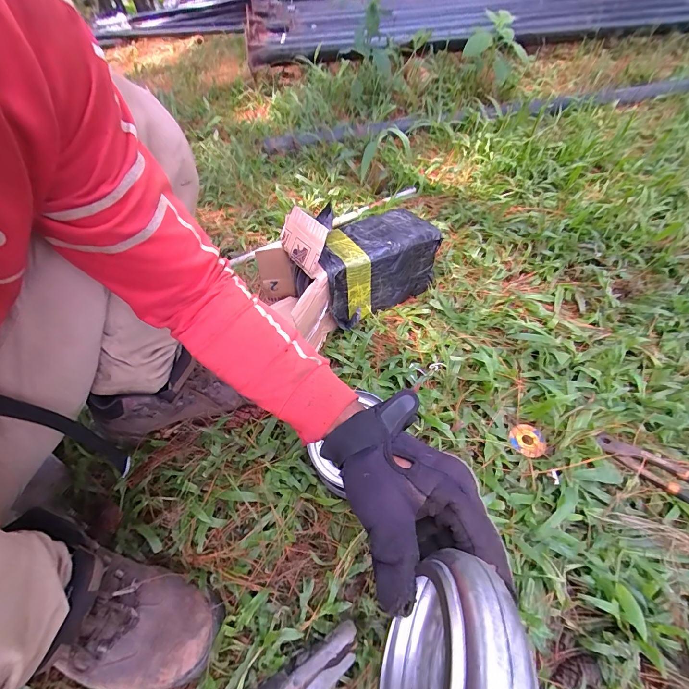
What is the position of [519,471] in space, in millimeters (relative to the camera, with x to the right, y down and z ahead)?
(242, 176, 490)

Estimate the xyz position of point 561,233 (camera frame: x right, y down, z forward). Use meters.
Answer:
(0.506, -0.259, 0.825)

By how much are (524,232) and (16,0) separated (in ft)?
2.89

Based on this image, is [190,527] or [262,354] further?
[190,527]

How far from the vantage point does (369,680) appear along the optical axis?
14.63 inches

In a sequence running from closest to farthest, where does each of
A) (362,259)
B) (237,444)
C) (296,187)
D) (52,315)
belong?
1. (52,315)
2. (237,444)
3. (362,259)
4. (296,187)

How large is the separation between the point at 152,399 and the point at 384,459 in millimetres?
349

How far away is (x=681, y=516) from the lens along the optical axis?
0.44 metres

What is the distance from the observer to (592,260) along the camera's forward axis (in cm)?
75.8

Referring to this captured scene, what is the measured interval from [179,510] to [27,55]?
1.549ft

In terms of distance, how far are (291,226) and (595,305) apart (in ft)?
1.97

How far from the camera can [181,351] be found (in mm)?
509

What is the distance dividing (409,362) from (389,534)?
0.39 meters

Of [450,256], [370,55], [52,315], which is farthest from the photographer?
[370,55]

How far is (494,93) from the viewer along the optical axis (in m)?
1.54

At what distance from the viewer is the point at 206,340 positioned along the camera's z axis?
0.35 meters

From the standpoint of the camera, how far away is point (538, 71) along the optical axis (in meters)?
1.72

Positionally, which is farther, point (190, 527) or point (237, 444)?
point (237, 444)

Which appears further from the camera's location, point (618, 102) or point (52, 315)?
point (618, 102)

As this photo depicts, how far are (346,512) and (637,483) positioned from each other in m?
0.40

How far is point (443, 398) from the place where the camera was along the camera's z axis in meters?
0.56

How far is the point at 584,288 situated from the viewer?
704 mm

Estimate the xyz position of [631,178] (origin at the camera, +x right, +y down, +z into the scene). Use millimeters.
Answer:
(755, -437, 933)
